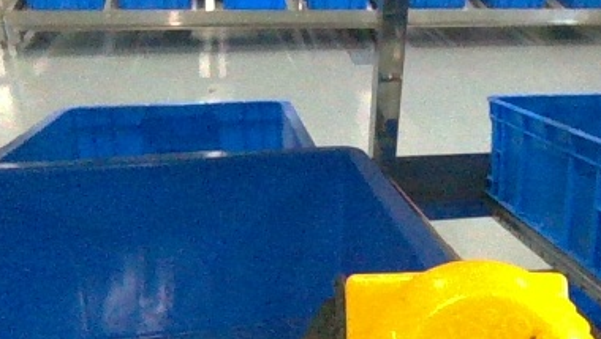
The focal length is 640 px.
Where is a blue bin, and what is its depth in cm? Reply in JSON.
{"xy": [257, 125], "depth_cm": 95.2}
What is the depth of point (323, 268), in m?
0.593
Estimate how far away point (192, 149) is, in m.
0.943
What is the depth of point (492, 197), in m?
1.054
